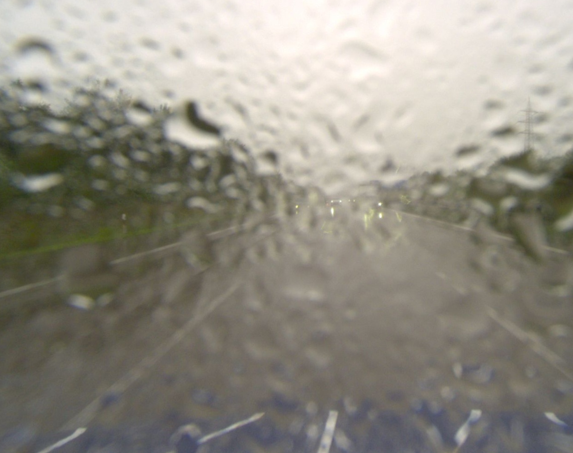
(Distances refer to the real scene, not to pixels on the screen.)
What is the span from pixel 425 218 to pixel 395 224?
4.83 meters

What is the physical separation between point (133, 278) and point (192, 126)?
39.9 metres

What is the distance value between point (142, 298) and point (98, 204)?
20.7m

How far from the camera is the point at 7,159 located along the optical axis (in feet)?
79.2

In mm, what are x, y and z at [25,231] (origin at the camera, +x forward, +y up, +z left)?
(18812, -113, 10548)

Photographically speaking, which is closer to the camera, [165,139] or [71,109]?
[71,109]

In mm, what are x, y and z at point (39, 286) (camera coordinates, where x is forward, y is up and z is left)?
(9303, -1163, 4904)

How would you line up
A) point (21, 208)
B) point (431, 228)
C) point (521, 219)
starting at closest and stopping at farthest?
point (521, 219), point (431, 228), point (21, 208)

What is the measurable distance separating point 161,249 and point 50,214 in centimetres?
985

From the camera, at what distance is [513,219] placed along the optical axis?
15.4 meters

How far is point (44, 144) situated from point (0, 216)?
10475 millimetres

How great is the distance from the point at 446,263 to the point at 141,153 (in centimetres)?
3810

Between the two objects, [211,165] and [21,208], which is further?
[211,165]

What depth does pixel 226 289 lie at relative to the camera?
26.7ft

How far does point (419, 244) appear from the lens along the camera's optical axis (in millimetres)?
12998

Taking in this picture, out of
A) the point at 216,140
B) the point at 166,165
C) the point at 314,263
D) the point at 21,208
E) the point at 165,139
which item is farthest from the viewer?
the point at 216,140

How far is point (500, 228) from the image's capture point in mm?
15816

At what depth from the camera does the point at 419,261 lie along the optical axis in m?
9.83

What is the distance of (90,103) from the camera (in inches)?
1329

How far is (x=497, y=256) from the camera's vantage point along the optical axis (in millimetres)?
10235

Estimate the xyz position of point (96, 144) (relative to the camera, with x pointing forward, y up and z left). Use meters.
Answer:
(33.49, 6.33, 14.00)

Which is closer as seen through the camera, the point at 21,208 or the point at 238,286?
the point at 238,286

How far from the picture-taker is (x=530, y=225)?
13.6m
